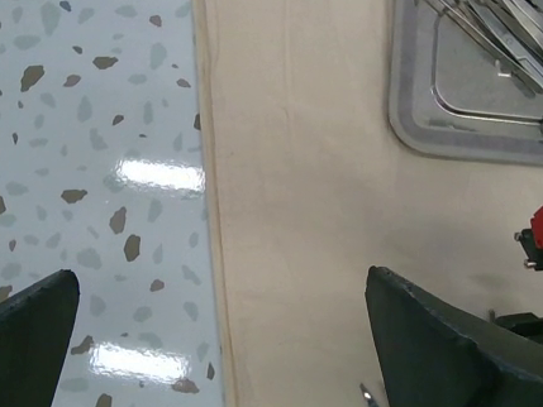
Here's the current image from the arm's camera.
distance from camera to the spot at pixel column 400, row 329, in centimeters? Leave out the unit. 12
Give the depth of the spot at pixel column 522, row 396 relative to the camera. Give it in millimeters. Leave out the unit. 70
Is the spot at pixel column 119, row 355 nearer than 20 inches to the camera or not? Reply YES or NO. YES
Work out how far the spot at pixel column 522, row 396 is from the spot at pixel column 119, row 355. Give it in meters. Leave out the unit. 0.34
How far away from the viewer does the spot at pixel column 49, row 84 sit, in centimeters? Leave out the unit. 37
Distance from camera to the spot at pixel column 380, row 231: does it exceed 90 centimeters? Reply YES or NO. NO
